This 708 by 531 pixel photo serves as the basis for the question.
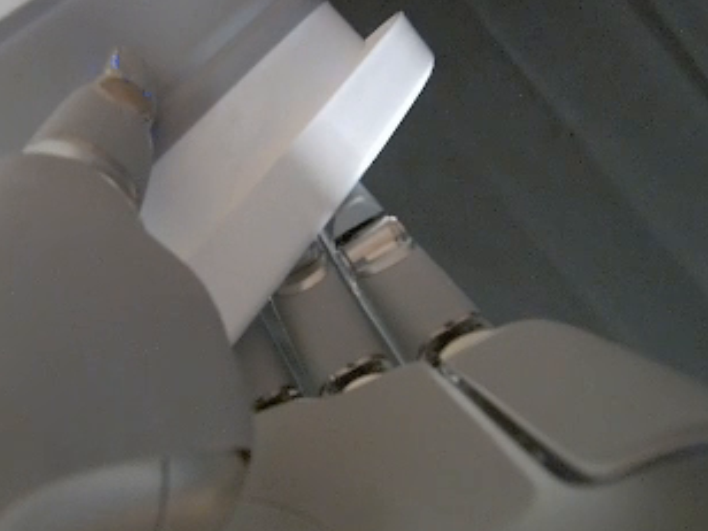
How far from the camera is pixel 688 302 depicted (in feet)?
1.80

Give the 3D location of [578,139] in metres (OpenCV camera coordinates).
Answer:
(0.178, -0.098, 0.508)

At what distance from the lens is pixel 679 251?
528mm

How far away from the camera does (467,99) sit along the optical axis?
52.6cm

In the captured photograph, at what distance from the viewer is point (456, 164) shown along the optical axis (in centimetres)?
56.7

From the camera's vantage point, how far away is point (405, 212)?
0.63m

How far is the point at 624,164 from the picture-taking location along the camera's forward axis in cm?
50.4

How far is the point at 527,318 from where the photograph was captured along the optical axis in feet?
2.08

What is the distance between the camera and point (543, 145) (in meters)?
0.52

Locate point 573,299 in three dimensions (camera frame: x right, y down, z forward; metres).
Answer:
(0.207, 0.032, 0.599)

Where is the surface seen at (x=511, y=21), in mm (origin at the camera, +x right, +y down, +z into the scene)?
(120, -183, 475)

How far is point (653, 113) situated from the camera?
47.5 cm
